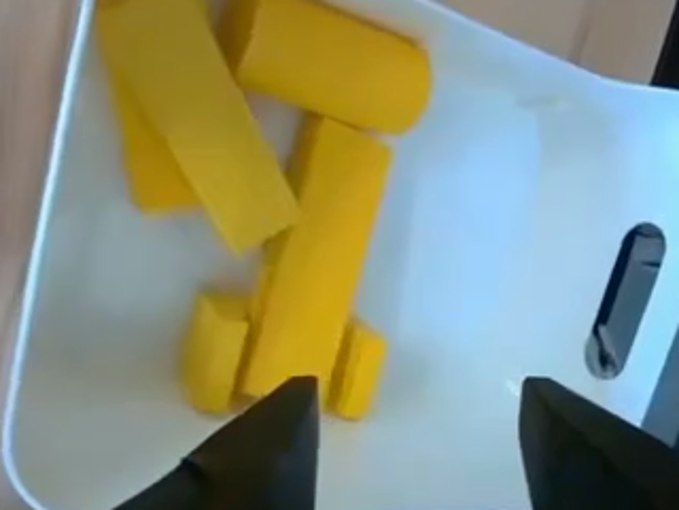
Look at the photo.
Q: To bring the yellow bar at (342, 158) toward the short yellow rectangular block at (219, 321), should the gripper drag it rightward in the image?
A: No
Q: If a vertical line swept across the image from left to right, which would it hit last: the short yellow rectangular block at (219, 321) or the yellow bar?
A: The yellow bar
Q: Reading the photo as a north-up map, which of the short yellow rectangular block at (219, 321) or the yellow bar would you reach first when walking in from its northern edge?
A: The yellow bar
